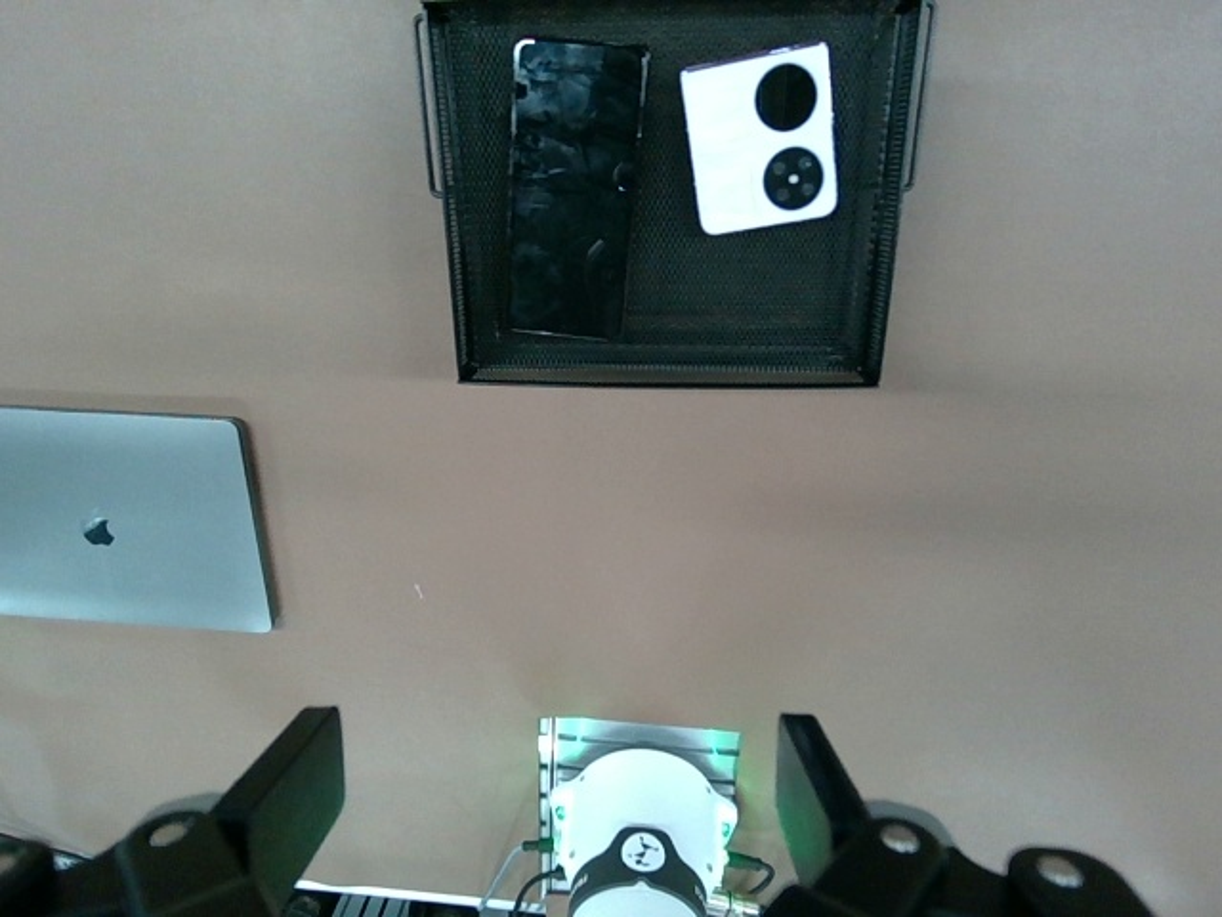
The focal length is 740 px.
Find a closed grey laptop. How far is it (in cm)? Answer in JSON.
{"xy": [125, 518], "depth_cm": 66.8}
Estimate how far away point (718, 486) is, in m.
0.619
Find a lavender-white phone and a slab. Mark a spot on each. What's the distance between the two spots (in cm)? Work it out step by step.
Lavender-white phone: at (762, 140), depth ≈ 38.3 cm
Slab: at (575, 188), depth ≈ 40.7 cm
Difference across the image ≈ 10.0 cm
Depth difference = 40.7 - 38.3 = 2.4 cm
Total distance = √(difference across the image² + depth difference²) = √(10.0² + 2.4²) = 10.3 cm
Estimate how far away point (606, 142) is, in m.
0.396
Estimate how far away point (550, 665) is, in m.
0.703
